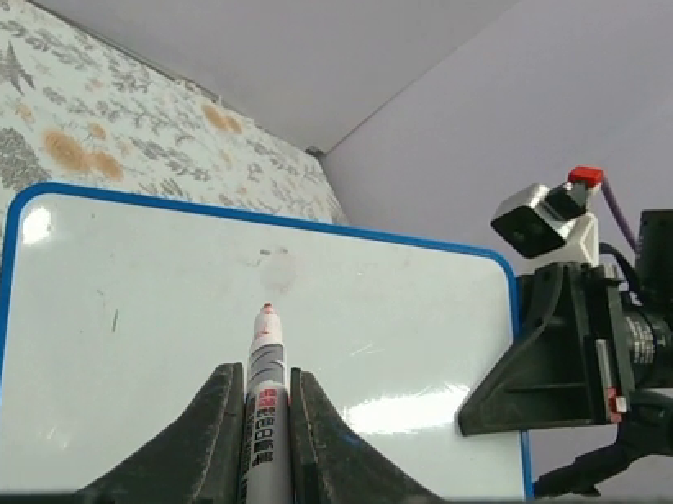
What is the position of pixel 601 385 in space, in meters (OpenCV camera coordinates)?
(0.152, 0.077, 0.380)

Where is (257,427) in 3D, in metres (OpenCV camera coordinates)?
(-0.015, 0.033, 0.118)

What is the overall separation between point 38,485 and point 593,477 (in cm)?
46.2

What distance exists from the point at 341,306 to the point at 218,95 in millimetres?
554

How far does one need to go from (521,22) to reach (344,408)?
2.414 ft

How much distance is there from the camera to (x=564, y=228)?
0.436 metres

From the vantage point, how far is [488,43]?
930 mm

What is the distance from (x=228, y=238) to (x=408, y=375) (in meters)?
0.127

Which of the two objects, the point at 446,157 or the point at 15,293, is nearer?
the point at 15,293

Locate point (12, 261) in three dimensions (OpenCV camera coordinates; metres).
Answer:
(-0.146, 0.004, 0.276)

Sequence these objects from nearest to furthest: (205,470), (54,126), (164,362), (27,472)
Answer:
(205,470) → (27,472) → (164,362) → (54,126)

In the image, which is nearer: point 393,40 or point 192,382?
point 192,382

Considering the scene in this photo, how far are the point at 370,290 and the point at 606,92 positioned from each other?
60.8cm

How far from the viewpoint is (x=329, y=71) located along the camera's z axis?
88.4 centimetres

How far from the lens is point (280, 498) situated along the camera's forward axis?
0.315ft

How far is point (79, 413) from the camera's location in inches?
10.68

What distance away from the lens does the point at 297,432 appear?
0.102m

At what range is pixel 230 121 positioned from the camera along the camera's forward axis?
30.85 inches

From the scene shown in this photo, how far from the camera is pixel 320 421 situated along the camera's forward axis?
0.106 metres

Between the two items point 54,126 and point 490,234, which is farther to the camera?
point 490,234

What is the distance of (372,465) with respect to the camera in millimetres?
88

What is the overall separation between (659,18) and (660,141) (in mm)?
150

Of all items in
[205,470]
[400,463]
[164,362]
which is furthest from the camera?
[400,463]
